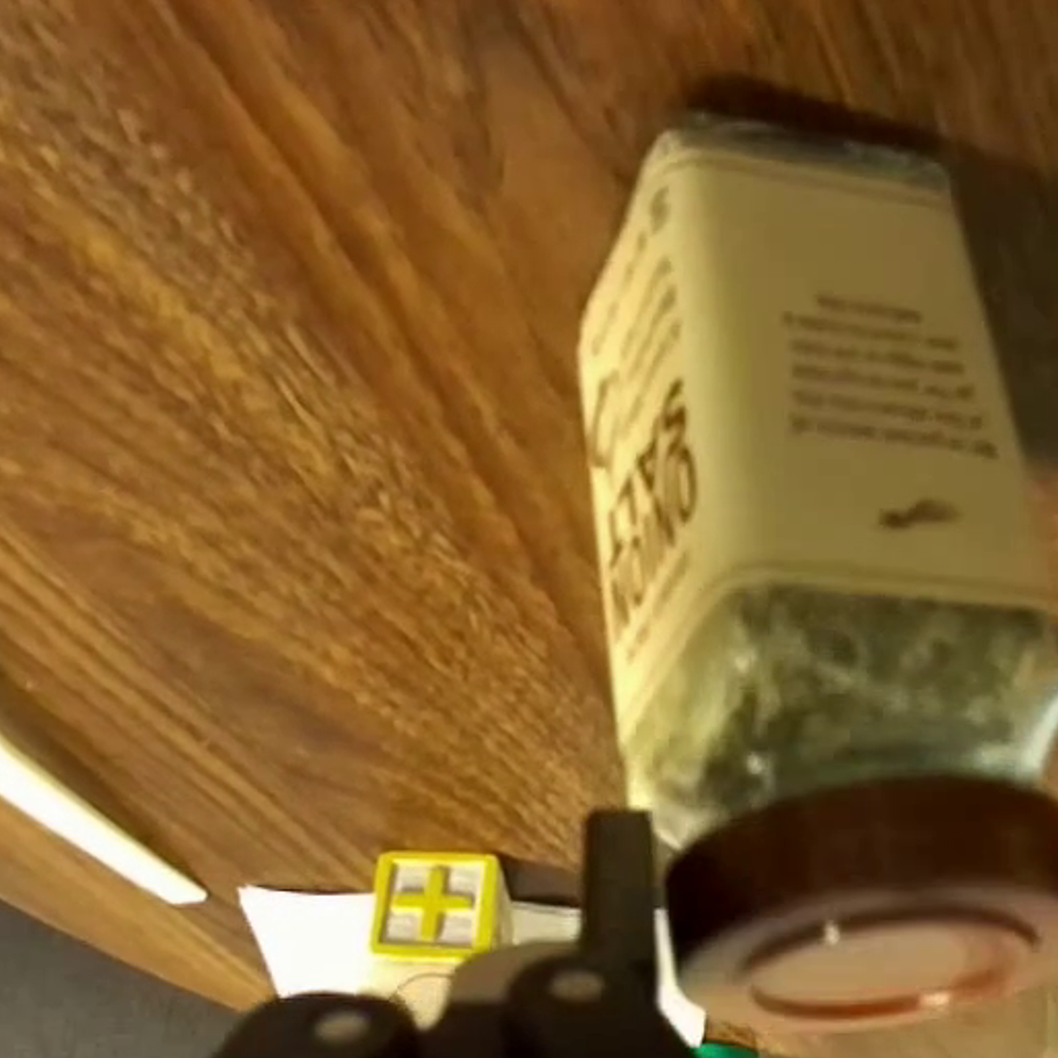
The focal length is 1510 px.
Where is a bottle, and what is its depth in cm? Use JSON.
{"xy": [838, 649], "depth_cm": 15.4}
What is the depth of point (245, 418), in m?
0.249
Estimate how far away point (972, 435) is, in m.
0.173
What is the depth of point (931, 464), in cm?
16.8
